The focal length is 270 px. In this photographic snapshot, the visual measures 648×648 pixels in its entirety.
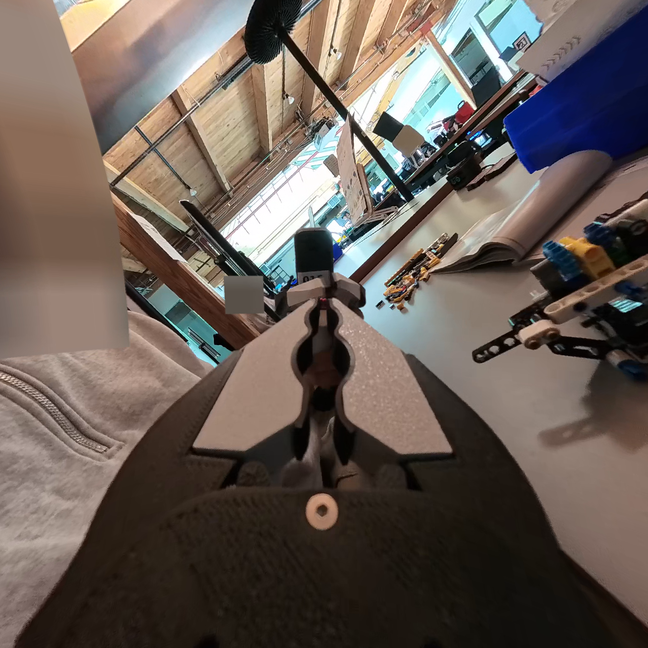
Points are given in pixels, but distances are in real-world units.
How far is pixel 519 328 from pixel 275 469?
0.454ft

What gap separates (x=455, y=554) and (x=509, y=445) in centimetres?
12.4

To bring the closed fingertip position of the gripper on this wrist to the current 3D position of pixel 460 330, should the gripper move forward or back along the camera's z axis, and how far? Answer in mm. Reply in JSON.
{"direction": "forward", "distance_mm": 97}

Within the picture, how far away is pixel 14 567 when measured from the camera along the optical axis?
0.120 m

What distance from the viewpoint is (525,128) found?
303mm

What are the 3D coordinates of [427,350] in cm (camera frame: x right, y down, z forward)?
(10.2, 2.6, 26.6)

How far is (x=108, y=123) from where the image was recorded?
1.874 metres

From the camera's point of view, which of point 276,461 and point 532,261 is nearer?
point 276,461

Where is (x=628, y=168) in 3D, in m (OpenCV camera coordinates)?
(0.268, -0.137, 0.240)

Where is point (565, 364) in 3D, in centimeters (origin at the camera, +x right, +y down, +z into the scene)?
(13.5, 2.3, 15.2)

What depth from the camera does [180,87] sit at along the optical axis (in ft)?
9.814

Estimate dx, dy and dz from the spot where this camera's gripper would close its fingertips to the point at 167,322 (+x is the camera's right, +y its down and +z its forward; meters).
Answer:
(-0.393, 0.011, 0.531)

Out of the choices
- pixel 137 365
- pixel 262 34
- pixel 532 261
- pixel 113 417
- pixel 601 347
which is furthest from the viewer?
pixel 262 34

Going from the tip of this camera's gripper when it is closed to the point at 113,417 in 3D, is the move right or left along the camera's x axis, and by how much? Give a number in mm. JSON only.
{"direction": "left", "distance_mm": 164}

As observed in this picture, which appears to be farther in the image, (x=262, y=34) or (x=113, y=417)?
(x=262, y=34)

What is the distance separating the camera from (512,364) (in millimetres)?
178

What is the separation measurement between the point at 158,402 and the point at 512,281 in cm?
34.0

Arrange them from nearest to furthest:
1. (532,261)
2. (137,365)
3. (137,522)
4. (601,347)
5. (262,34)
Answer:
(137,522), (601,347), (532,261), (137,365), (262,34)

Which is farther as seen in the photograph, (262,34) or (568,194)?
(262,34)

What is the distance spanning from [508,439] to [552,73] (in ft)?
1.145

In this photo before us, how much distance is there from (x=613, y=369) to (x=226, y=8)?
2993mm

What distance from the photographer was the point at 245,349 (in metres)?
0.095

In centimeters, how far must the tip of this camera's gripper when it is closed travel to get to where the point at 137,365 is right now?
22.3

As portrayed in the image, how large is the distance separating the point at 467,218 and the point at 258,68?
4.905 m

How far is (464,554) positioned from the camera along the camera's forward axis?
0.147 feet

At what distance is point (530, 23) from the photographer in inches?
195.44

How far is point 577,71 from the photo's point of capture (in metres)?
0.239
